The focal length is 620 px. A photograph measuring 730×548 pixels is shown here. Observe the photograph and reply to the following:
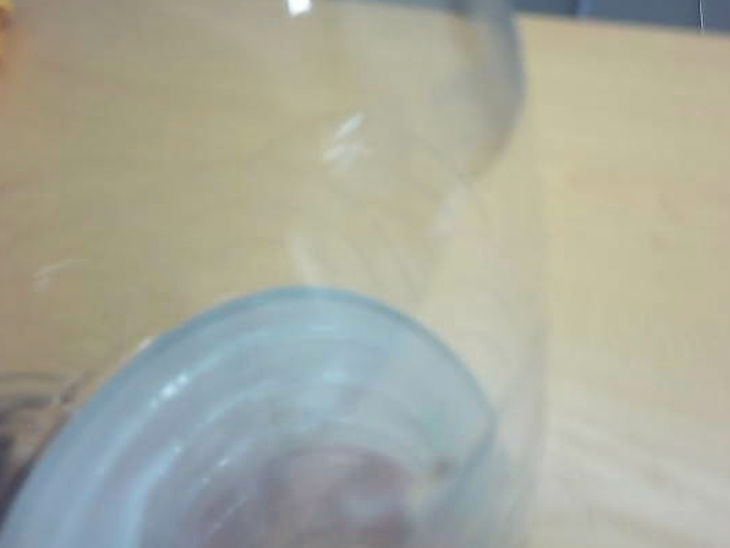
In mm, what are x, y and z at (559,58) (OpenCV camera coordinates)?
(139, -155, 444)

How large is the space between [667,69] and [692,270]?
0.19 m

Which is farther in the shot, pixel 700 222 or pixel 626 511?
pixel 700 222

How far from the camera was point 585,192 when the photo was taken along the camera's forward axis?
1.133 feet

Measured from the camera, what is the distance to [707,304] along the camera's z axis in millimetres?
283

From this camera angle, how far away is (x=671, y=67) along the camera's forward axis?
41.9 cm

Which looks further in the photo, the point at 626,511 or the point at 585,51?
the point at 585,51

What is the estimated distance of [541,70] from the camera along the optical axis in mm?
436

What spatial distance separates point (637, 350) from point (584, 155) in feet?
0.46

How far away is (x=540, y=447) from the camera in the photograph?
0.812ft

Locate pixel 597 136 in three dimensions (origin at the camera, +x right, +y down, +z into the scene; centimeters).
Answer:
(14.2, -8.4, 37.8)

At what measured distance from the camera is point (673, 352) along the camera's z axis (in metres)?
0.27

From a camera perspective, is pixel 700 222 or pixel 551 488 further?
pixel 700 222

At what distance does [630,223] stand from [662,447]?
0.418 ft

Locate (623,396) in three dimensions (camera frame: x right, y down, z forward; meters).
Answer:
(0.107, 0.051, 0.258)

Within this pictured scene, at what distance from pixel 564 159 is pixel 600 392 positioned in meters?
0.16

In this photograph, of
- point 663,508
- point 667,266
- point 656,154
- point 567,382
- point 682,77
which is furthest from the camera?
point 682,77

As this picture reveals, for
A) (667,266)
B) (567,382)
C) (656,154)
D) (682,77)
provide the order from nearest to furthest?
(567,382) < (667,266) < (656,154) < (682,77)

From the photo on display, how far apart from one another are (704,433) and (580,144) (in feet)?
0.63

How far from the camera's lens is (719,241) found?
1.011ft

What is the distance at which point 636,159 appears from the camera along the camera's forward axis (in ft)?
1.18

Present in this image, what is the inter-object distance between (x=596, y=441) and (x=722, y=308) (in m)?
0.09

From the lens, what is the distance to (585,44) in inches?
17.85
